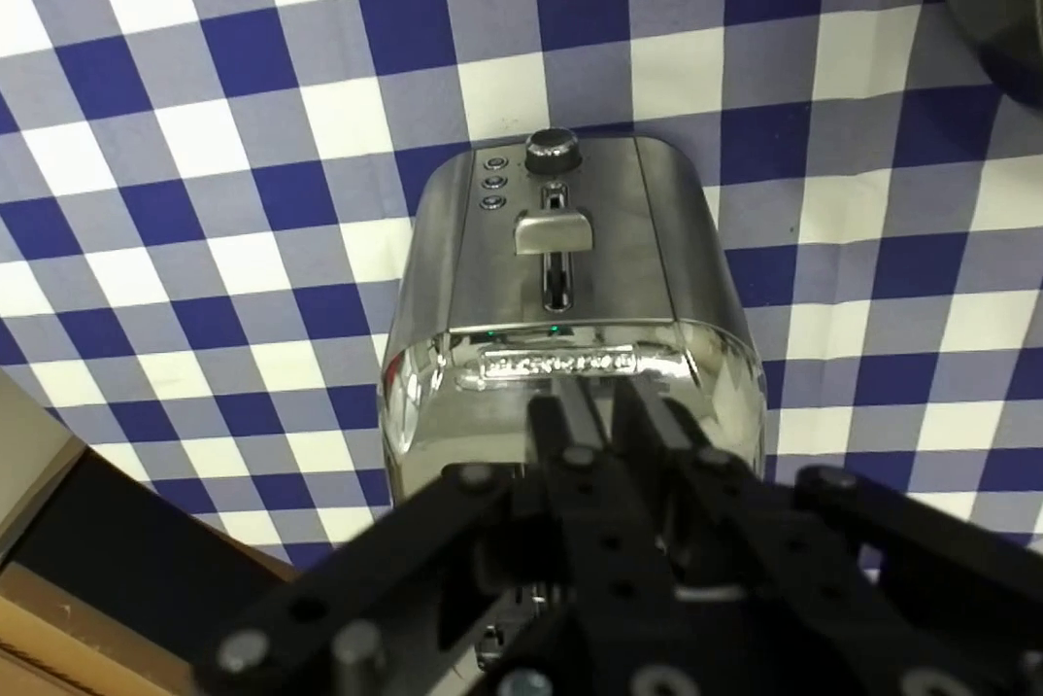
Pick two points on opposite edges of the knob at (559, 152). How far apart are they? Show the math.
Physical span ≈ 2.5 cm
Endpoints: (525, 152), (580, 152)
Span in pixels = 580 - 525 = 55 px
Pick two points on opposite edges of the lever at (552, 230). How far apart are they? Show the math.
Physical span ≈ 2.7 cm
Endpoints: (514, 234), (591, 228)
Span in pixels = √((591 - 514)² + (234 - 228)²) = 77 px
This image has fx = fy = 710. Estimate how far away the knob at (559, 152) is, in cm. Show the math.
Distance from the camera = focal length · physical span / span in pixels = 710 · 2.5 / 55 = 32.3 cm
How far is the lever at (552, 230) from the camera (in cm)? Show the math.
Distance from the camera = focal length · physical span / span in pixels = 710 · 2.7 / 77 = 24.9 cm
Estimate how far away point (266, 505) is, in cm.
58.2
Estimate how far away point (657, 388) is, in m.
0.24
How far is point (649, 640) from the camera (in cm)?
7.8
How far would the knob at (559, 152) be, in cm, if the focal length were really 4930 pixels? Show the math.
Distance from the camera = focal length · physical span / span in pixels = 4930 · 2.5 / 55 = 224.1 cm
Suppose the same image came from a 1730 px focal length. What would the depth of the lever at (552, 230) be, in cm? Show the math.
Distance from the camera = focal length · physical span / span in pixels = 1730 · 2.7 / 77 = 60.7 cm
